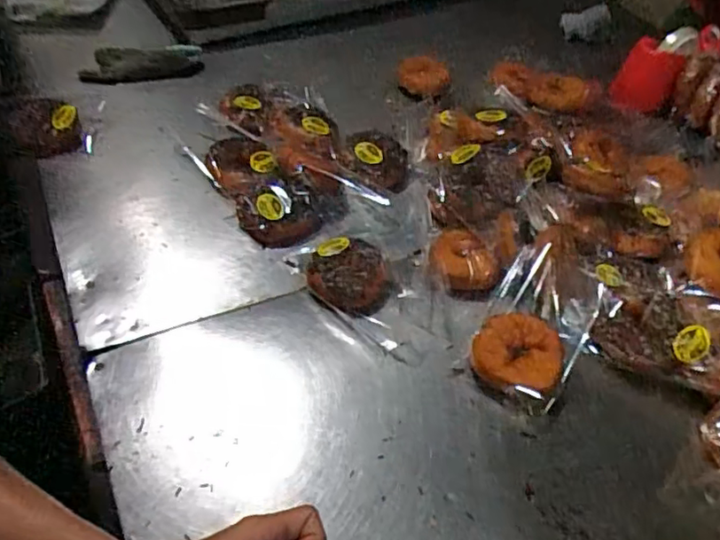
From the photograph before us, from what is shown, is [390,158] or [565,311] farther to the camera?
[390,158]

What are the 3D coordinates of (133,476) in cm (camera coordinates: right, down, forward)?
(-21.5, 19.6, 56.1)

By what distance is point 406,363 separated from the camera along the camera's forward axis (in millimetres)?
663

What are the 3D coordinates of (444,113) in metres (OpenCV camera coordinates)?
(0.132, -0.244, 0.936)

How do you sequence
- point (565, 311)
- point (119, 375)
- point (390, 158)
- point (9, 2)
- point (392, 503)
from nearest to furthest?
point (392, 503)
point (119, 375)
point (565, 311)
point (390, 158)
point (9, 2)

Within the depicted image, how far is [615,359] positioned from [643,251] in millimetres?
189

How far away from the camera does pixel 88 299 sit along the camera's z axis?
0.684m

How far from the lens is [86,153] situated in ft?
2.821

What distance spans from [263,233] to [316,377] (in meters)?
0.221

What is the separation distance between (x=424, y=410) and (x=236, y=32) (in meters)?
0.891

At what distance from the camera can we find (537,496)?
0.589 metres

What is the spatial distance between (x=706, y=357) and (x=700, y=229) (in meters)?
0.222

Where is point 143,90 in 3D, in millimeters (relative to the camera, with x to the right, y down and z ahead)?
(-356, -295, 976)

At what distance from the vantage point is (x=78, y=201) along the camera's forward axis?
2.625 ft

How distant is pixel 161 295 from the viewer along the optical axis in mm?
702

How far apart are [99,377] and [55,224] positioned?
0.263 m

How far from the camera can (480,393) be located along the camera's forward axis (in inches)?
25.52

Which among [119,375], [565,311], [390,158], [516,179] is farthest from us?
[390,158]

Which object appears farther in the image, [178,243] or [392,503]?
[178,243]

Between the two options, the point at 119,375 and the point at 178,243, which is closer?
the point at 119,375

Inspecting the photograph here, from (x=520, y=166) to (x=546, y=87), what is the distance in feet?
1.009

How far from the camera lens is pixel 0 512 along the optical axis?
36.0cm

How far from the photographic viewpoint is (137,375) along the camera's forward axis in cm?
63.4
